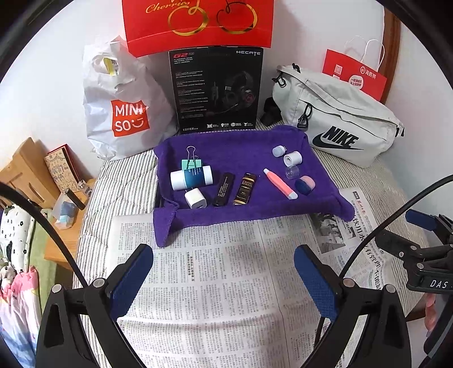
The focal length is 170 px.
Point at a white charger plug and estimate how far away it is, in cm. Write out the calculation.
Pixel: (195, 198)
Opposite edges: (187, 203), (203, 195)
Size in pixels = √((203 − 187)² + (203 − 195)²) = 18 px
True size ≈ 2.9 cm
Distance from the camera = focal length × true size ÷ size in pixels = 170 × 2.9 ÷ 18 = 27.4 cm
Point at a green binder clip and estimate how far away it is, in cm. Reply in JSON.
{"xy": [192, 161], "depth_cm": 34.7}
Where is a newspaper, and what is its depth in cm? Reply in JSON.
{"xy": [215, 283], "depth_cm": 23.0}
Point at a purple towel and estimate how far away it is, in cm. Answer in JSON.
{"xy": [241, 141], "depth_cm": 39.4}
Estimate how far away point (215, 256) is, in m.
0.26
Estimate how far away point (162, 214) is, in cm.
25.8
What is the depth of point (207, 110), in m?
0.40
